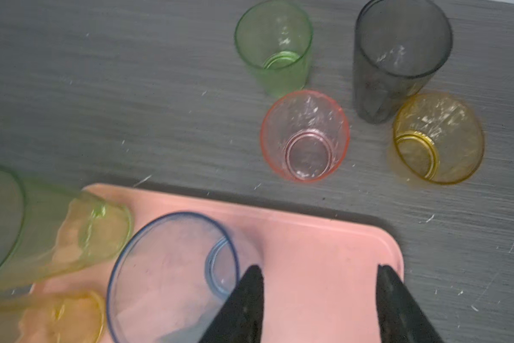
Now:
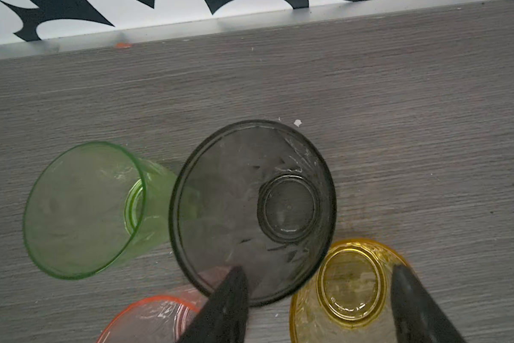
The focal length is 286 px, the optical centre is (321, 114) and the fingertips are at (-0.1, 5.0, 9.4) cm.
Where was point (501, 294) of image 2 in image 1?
out of view
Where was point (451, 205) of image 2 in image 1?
[494, 132]
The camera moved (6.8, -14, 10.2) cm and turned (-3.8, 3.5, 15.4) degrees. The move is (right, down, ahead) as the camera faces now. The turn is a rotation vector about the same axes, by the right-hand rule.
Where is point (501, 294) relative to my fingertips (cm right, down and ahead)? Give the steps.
Same point in image 1: out of view, so can't triangulate
Depth by eye: about 24.8 cm
Right of the camera: about 15.8 cm
Down from the camera: about 14.6 cm
Offset = (right, down, depth) - fingertips = (15.8, 14.6, 24.8) - (-0.1, 5.0, 9.4) = (15.9, 9.6, 15.4) cm
Between the fingers? no
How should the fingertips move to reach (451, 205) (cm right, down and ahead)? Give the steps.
Same point in image 1: (494, 132)
Lens distortion: small
Corrected for the turn = (494, 132) rotated by (3.8, -3.5, -15.4) degrees = (468, 70)
Parallax in y = 70 - 205 = -135 px
Pixels from centre = 70 - 114 = -44 px
Depth = (focal length * move down - pixels from centre * move ahead) / parallax = (286 * (-14) - (-44) * 10.2) / (-135) = (-4004 - (-448.8)) / (-135) = -3555.2 / (-135) = 26.3 cm
Right of the camera: about 12.0 cm
Down from the camera: about 7.9 cm
Offset = (right, down, depth) - fingertips = (12.0, 7.9, 26.3) - (-0.1, 5.0, 9.4) = (12.1, 2.9, 16.9) cm
Between the fingers? no
